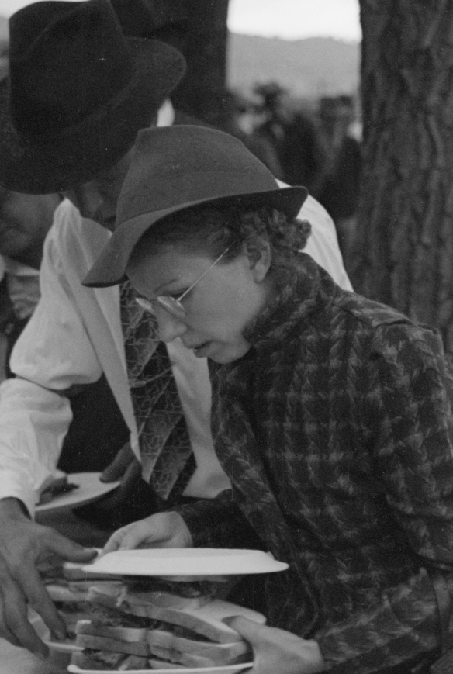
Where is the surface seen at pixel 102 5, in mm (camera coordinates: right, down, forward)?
(-220, -585, 2335)

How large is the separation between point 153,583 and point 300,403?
34 cm

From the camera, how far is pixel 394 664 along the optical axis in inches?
69.7

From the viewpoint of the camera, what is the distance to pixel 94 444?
10.2 feet

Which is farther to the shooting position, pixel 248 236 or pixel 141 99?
pixel 141 99

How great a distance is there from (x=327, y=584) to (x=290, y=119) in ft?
27.3

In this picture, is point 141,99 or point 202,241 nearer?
point 202,241

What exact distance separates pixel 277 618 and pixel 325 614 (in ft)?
0.52

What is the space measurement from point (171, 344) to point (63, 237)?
12.5 inches

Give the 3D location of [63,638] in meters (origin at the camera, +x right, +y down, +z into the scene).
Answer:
(-0.26, 0.47, 1.99)

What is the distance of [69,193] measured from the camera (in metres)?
2.44

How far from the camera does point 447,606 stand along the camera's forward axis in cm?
174

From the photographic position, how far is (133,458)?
9.16 ft

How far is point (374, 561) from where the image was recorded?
188cm

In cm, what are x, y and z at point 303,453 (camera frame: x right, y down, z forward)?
(11, 17, 186)

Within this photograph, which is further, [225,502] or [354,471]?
[225,502]

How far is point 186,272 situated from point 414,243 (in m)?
1.26

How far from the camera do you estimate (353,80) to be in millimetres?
2887

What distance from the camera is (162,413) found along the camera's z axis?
8.07 ft

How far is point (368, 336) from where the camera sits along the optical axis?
1794 mm

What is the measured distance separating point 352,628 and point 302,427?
0.30 metres
